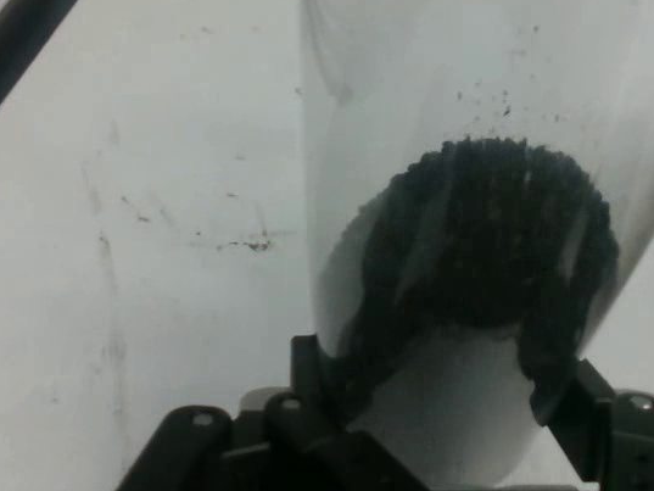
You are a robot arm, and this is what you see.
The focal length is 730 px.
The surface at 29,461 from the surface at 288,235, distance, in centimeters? 13 cm.
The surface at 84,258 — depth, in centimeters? 30 cm.
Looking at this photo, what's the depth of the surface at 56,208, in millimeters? 322 mm.
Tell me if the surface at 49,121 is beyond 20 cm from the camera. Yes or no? Yes.
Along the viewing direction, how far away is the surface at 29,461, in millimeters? 252 mm.
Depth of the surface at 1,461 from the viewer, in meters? 0.25 m.
